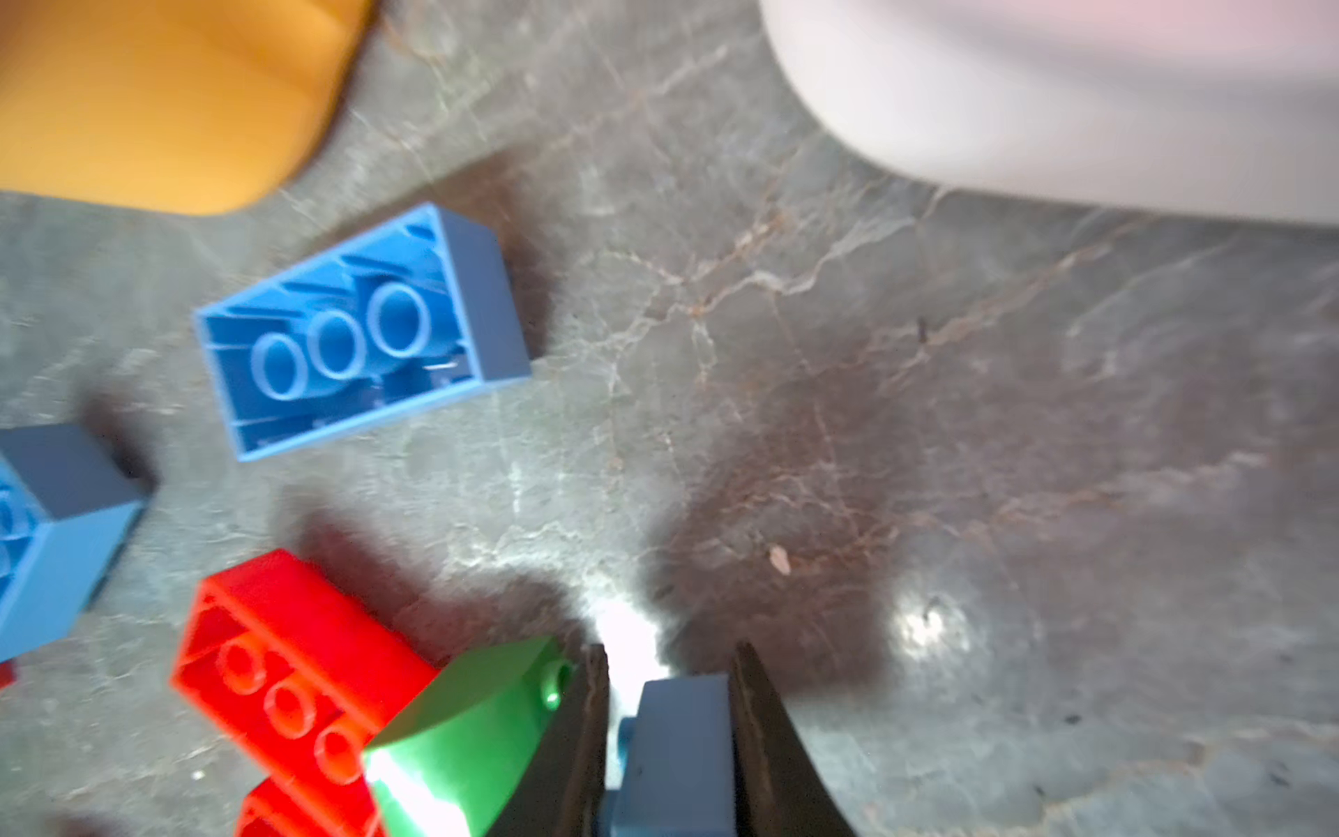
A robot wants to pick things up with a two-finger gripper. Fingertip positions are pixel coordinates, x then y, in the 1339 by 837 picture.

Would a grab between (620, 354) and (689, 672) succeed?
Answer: No

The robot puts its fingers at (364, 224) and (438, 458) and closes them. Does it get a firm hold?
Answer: Yes

